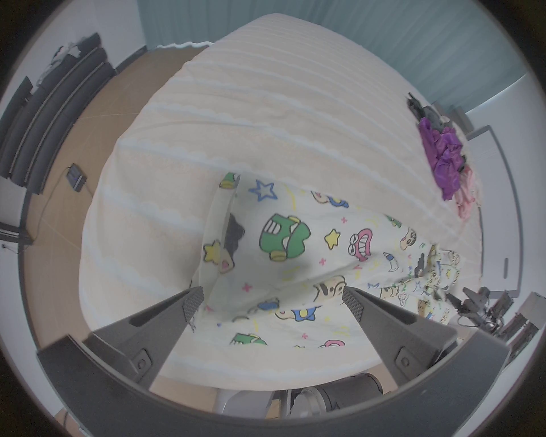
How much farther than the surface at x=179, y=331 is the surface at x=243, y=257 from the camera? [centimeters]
7.6
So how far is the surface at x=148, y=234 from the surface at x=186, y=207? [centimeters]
5.1
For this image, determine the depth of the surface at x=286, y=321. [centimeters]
13.9
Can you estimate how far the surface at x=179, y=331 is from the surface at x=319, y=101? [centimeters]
35.0
